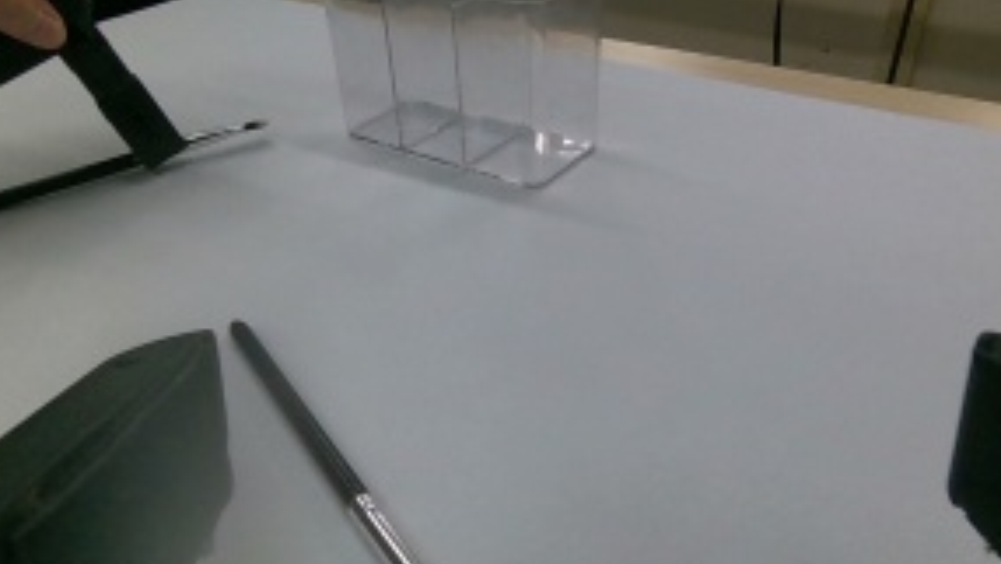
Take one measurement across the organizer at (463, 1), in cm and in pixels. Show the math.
Physical span ~ 13.3 cm
Opposite edges: (332, 44), (595, 56)
Span in the image = sqrt((595 - 332)**2 + (56 - 44)**2) = 263 px
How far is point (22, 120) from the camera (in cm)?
44.9
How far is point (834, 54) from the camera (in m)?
1.419
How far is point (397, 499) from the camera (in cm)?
21.2
